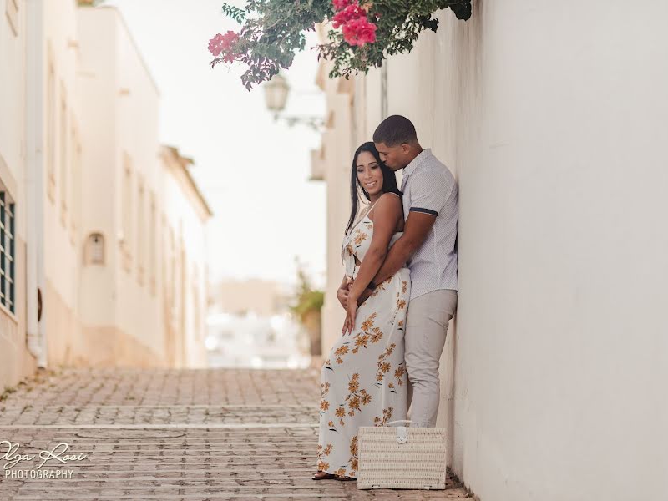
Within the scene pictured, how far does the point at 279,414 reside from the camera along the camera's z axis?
56.5 ft

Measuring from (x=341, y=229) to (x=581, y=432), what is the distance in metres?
21.5

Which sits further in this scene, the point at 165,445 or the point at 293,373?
the point at 293,373

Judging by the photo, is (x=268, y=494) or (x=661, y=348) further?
(x=268, y=494)

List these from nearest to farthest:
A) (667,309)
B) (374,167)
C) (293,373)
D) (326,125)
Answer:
1. (667,309)
2. (374,167)
3. (293,373)
4. (326,125)

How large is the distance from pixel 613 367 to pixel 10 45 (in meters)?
16.1

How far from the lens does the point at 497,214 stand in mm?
9799

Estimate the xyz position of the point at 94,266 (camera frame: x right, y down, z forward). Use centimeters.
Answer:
(-477, 32, 4032)

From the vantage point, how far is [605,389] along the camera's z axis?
797 cm

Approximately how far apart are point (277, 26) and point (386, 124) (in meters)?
0.88

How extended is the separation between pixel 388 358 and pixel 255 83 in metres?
1.73

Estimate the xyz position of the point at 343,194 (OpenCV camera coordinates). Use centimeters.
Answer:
(14, -81, 2944)

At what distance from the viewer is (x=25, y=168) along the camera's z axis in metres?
24.8

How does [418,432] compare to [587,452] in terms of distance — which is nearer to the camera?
[587,452]

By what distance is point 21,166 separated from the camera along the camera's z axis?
80.2ft

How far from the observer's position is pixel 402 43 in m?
11.5

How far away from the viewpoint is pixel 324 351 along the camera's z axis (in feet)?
109

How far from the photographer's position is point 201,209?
7507 centimetres

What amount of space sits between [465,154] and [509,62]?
1776 millimetres

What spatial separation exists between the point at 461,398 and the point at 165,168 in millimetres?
47803

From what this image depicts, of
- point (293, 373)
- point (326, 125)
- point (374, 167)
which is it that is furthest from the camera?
point (326, 125)

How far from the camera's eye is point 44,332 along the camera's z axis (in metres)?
26.1

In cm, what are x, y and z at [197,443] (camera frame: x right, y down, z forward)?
(-93, 131, 1376)
